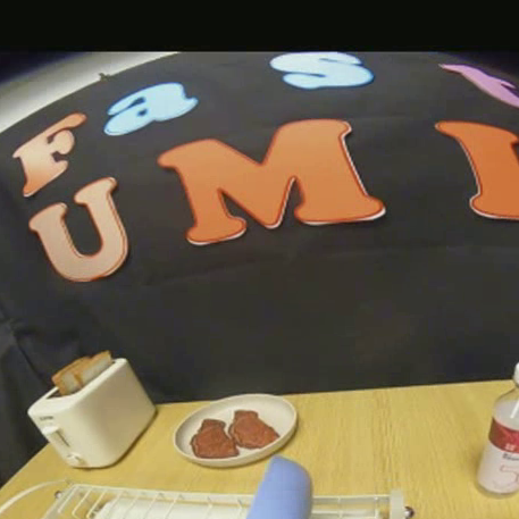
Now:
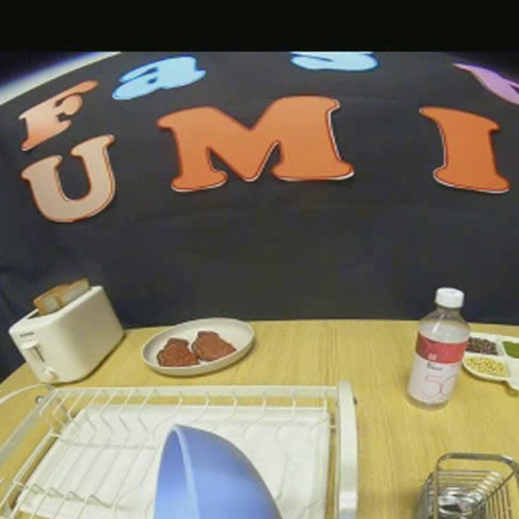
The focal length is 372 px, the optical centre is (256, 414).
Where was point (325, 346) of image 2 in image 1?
[377, 423]
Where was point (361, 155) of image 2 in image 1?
[388, 187]
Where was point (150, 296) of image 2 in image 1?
[181, 366]
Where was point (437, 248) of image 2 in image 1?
[488, 293]
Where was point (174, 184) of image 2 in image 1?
[190, 236]
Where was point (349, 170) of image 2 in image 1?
[379, 208]
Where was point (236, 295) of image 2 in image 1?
[275, 362]
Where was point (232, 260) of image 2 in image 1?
[266, 325]
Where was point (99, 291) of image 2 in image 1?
[123, 365]
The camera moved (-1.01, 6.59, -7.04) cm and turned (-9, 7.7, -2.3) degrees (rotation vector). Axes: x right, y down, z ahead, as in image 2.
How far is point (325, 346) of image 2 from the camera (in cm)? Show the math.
Same point in image 1: (377, 423)
Lens distortion: too large to triangulate
Depth by eye ~ 59.9 cm
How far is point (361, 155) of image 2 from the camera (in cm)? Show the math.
Same point in image 1: (388, 187)
Lens distortion: too large to triangulate
Depth by eye ~ 45.6 cm
